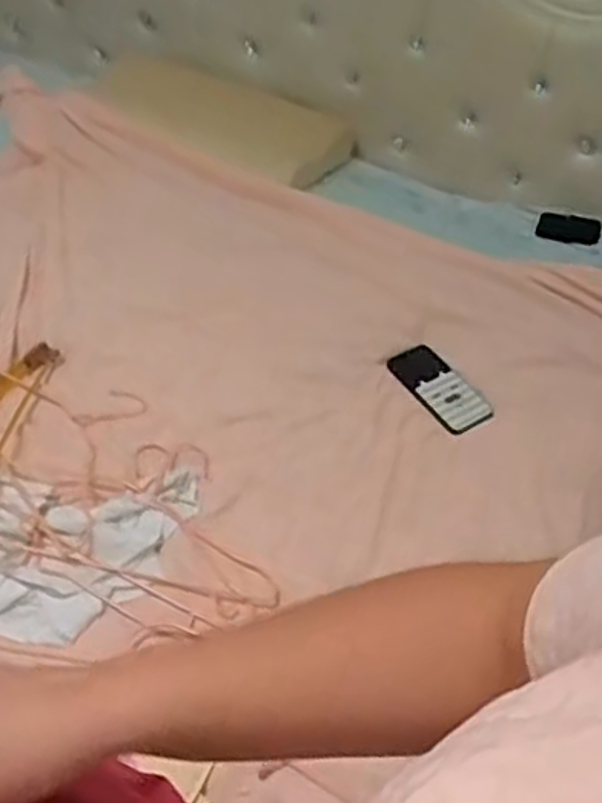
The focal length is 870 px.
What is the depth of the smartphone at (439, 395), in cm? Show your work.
Opposite edges: (402, 350), (478, 426)
Physical size parallel to the image plane ≈ 15.3 cm
Size in the image = √((478 − 402)² + (426 − 350)²) = 107 px
Distance from the camera = focal length × physical size / size in the image = 870 × 15.3 / 107 = 124.4 cm
